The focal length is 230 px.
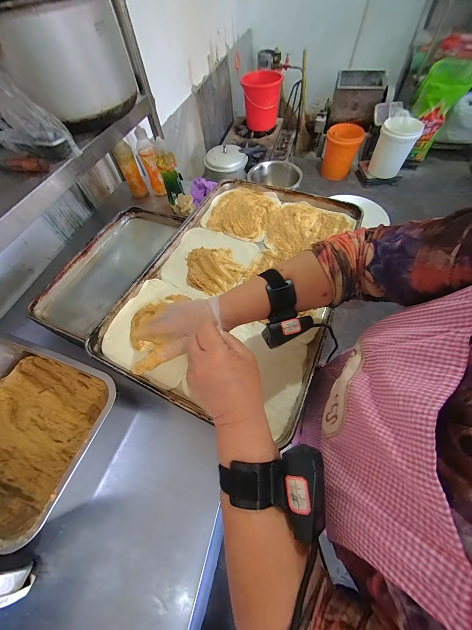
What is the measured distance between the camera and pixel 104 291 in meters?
0.553

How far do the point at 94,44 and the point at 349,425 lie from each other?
35.08 inches

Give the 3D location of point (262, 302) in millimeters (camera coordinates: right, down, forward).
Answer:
(36, -15, 296)

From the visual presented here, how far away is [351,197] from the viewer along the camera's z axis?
1016 millimetres

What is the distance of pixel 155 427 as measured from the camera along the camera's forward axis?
0.508m

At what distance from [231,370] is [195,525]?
40.2 centimetres

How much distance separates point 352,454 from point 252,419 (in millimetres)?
111

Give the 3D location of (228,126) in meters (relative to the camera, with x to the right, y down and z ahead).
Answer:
(-0.066, -1.641, 1.995)

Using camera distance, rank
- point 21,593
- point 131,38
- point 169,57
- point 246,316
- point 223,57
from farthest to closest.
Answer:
point 223,57 → point 169,57 → point 131,38 → point 21,593 → point 246,316

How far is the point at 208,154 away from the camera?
1.463 meters

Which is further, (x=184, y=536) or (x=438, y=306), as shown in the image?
(x=184, y=536)

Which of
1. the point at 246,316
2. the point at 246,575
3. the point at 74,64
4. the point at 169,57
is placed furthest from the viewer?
the point at 169,57

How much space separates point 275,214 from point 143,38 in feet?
4.855

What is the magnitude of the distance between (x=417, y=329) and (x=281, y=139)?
8.489ft

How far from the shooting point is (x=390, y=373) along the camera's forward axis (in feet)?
0.709

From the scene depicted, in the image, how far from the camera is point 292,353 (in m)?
0.408

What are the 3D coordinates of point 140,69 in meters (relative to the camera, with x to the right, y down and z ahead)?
(-0.291, -0.748, 0.705)

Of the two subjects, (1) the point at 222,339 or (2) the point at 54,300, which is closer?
(1) the point at 222,339

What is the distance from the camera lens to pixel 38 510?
40.2cm

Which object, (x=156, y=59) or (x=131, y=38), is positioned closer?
(x=131, y=38)

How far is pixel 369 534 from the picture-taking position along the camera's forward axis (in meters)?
0.180

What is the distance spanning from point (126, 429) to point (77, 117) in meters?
0.781

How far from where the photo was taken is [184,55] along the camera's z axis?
51.90 inches
